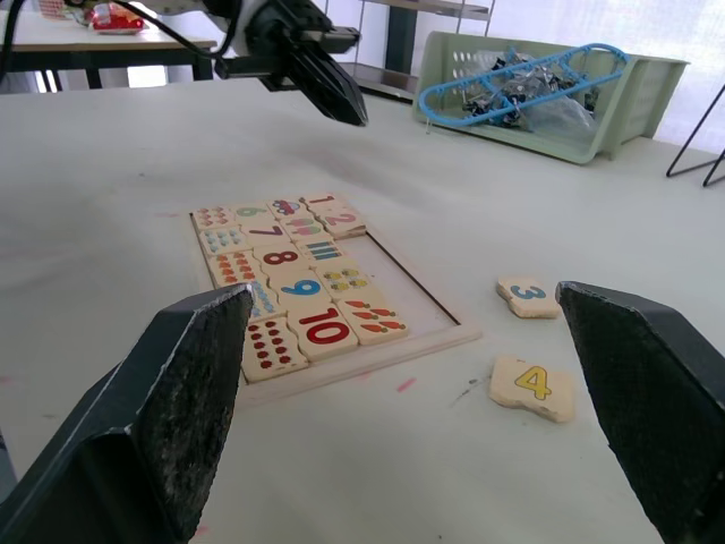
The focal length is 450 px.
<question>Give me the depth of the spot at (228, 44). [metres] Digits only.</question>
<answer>0.334</answer>
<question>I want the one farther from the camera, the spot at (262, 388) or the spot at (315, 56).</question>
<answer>spot at (315, 56)</answer>
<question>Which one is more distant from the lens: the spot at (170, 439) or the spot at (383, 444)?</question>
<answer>spot at (383, 444)</answer>
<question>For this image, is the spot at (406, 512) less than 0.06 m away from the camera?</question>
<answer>no</answer>
